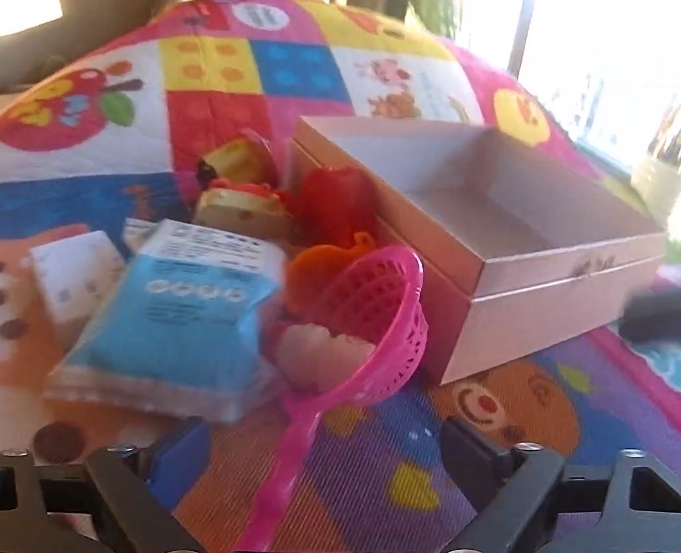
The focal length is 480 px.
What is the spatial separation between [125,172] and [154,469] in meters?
0.31

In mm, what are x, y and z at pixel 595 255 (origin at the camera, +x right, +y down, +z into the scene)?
(132, -13, 224)

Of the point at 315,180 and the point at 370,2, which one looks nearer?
the point at 315,180

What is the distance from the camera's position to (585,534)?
0.198ft

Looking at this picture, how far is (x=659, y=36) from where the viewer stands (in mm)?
1668

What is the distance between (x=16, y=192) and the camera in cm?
29.4

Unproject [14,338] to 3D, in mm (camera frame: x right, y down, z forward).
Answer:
(-157, 28, 191)

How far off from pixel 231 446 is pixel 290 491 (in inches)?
1.17

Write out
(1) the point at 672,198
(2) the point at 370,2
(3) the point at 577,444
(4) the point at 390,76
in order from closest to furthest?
(3) the point at 577,444 → (4) the point at 390,76 → (2) the point at 370,2 → (1) the point at 672,198

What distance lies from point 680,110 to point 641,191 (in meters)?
0.37

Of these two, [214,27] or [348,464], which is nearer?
[348,464]

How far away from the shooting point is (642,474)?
78 mm

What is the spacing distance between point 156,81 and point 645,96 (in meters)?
2.36

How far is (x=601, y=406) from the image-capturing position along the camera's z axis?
8.71 inches

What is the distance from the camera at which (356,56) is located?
533 mm

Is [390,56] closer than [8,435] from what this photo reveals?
No

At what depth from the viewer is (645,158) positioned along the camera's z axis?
1.51 meters

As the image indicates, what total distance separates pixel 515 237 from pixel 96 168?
1.105 ft

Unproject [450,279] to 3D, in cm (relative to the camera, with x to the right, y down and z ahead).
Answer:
(4.7, 0.1, 20.1)

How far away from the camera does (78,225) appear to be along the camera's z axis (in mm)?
285

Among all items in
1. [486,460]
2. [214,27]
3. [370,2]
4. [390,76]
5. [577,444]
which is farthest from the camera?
[370,2]

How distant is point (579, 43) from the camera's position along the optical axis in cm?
221.9

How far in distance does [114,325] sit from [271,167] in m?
0.18
